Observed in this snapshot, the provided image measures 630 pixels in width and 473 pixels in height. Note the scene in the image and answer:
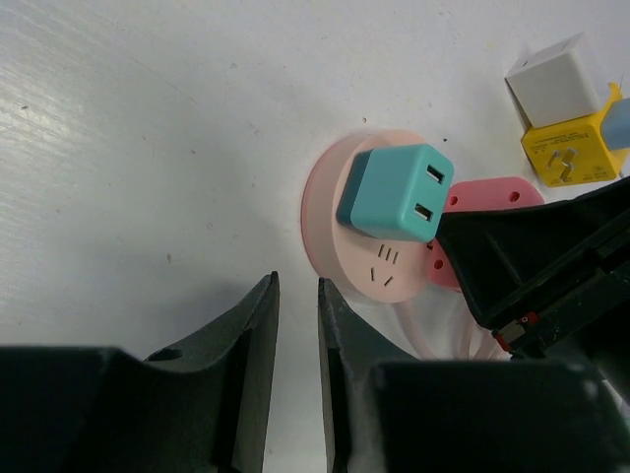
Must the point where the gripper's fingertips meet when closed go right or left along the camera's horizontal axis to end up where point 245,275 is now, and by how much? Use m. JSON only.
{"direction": "left", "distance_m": 0.030}

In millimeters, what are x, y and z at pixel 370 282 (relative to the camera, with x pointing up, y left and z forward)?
(-24, -31, 213)

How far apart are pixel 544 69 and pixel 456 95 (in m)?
0.077

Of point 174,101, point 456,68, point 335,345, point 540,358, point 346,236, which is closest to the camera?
point 335,345

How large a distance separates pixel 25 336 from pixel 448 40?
309mm

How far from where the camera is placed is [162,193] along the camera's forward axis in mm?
175

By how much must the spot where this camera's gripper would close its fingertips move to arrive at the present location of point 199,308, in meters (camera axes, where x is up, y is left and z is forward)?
(-0.017, 0.050, 0.039)

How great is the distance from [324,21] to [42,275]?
0.191 meters

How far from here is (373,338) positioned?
0.285 ft

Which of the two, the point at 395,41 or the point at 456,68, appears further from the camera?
the point at 456,68

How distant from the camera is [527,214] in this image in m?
0.177

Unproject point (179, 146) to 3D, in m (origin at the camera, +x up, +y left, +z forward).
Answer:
(0.043, 0.062, 0.178)

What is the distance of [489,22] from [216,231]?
281mm

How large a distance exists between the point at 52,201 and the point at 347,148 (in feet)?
0.455

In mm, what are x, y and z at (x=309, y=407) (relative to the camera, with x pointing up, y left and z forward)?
(-102, 2, 232)

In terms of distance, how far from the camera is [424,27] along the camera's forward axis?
0.868 ft

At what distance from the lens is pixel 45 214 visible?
5.93 inches

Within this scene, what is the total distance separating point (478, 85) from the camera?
0.304 metres

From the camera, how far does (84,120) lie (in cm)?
15.6

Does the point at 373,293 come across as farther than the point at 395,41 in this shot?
No

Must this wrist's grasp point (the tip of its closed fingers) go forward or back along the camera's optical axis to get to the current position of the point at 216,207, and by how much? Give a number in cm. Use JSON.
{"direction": "forward", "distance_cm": 4.1}

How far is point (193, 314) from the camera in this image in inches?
7.38

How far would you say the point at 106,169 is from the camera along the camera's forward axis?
162 mm

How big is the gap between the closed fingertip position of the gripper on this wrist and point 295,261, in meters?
0.070

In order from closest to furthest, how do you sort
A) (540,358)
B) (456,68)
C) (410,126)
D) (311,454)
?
(540,358) → (311,454) → (410,126) → (456,68)

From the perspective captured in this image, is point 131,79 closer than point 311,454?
Yes
